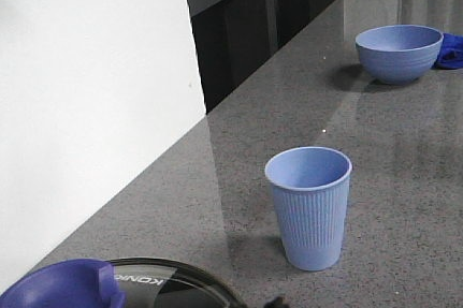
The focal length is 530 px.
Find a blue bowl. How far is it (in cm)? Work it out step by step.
Pixel: (396, 53)
Edge pixels: (359, 54), (437, 54)
Size in pixels = 437 - 359 = 78 px
Real size ≈ 12.6 cm
Distance from the camera = focal length * real size / size in pixels = 530 * 12.6 / 78 = 85.6 cm
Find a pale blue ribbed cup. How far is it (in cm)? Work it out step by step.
Pixel: (307, 176)
Edge pixels: (308, 147), (308, 269)
Size in pixels = 269 - 147 = 122 px
Real size ≈ 12.3 cm
Distance from the camera = focal length * real size / size in pixels = 530 * 12.3 / 122 = 53.4 cm
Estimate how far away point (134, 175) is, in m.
0.73
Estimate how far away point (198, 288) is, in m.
0.30
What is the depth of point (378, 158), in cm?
71.4
